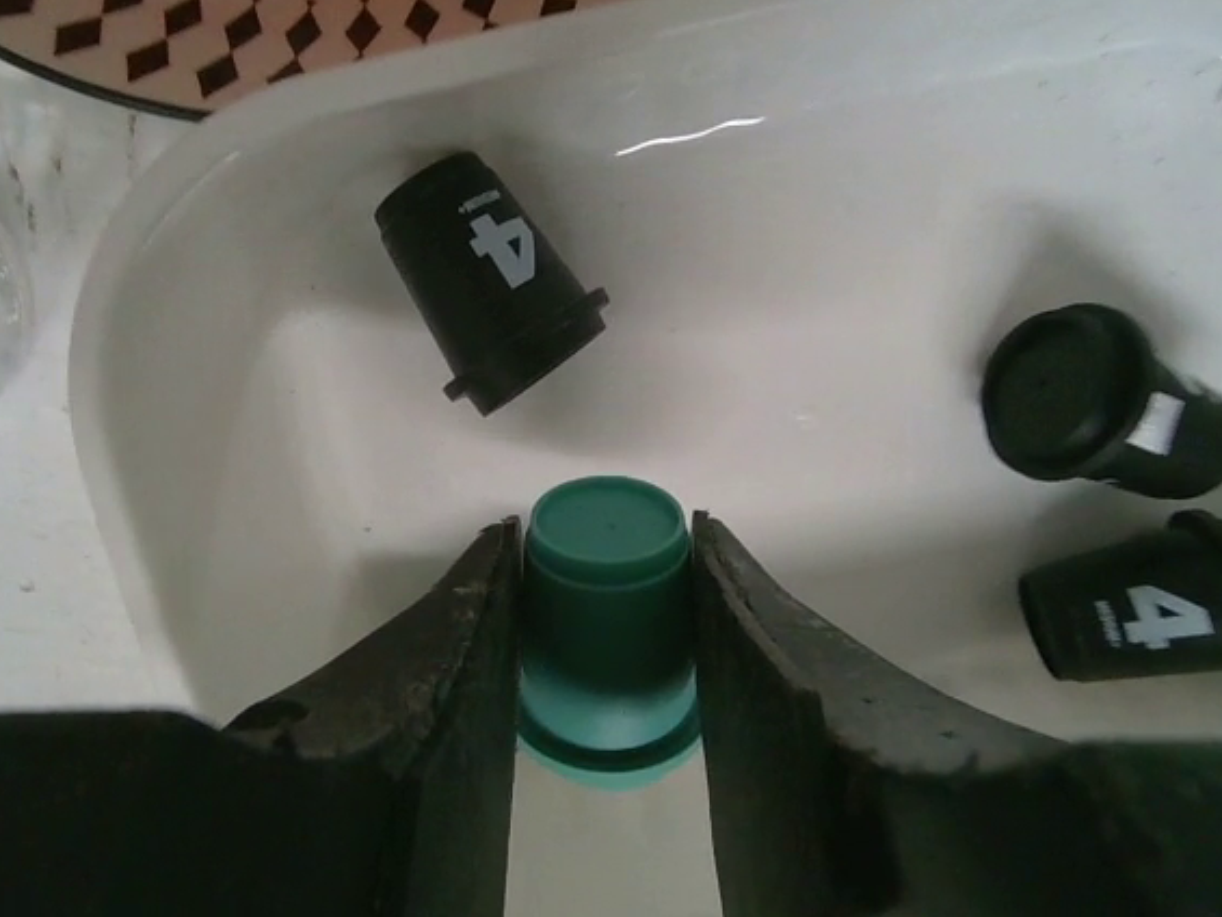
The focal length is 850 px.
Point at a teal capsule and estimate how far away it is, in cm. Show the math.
Pixel: (608, 641)
Opposite edges: (609, 476), (609, 783)
Size in pixels = 783 − 476 = 307 px
Actual size ≈ 4.7 cm
Distance from the camera = focal length × actual size ÷ size in pixels = 850 × 4.7 ÷ 307 = 13.0 cm
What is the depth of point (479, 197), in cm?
14.7
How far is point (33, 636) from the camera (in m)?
0.200
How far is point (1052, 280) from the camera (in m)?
0.179
